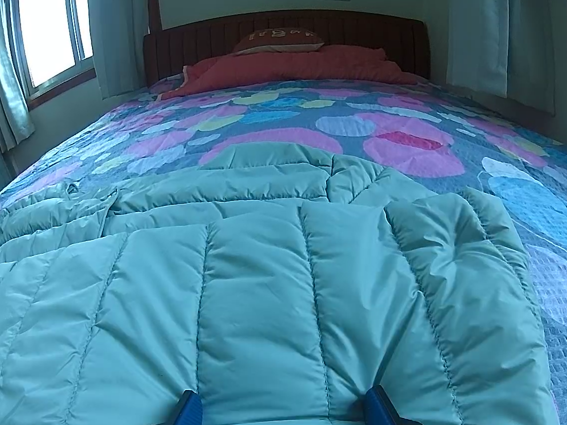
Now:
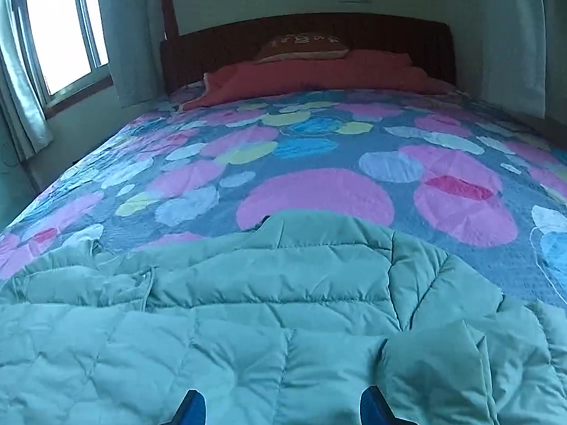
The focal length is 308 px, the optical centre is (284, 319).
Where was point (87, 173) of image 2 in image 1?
[67, 151]
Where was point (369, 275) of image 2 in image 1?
[306, 178]
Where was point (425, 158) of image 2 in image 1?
[379, 120]
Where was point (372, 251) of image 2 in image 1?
[313, 167]
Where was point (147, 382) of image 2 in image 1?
[98, 256]
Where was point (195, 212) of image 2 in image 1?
[163, 162]
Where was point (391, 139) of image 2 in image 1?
[350, 110]
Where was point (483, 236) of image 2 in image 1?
[427, 170]
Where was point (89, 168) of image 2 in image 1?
[69, 148]
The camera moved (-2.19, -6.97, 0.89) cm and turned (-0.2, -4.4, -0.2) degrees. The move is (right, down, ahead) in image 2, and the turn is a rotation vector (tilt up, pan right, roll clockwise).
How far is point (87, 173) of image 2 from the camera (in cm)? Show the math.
In image 1: (67, 151)
Lens distortion: too large to triangulate
Estimated depth ≈ 55.6 cm
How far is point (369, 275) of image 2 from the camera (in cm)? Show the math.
In image 1: (306, 178)
Lens distortion: too large to triangulate
Estimated depth ≈ 18.7 cm
